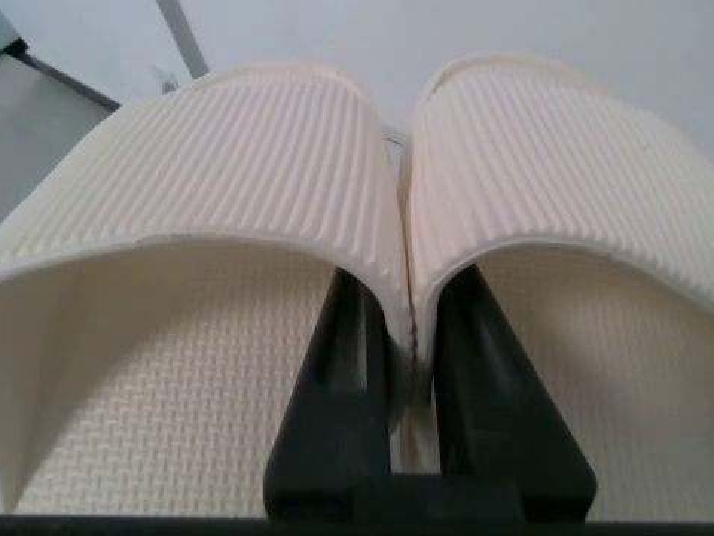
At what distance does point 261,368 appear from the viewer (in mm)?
153

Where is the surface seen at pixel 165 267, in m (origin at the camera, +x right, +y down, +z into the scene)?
(-0.063, 0.000, 0.161)

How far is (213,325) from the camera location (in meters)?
0.161

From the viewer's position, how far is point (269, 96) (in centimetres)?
13.8

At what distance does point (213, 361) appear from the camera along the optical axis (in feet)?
0.506

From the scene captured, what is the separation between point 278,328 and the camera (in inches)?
6.32

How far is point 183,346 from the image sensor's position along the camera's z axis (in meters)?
0.156

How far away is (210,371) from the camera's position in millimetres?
152

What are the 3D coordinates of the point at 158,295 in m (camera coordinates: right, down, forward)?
(-0.065, 0.009, 0.160)

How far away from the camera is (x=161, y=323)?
157 millimetres

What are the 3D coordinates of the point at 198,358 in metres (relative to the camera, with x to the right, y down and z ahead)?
(-0.050, 0.028, 0.154)

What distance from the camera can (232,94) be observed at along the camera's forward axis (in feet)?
0.450
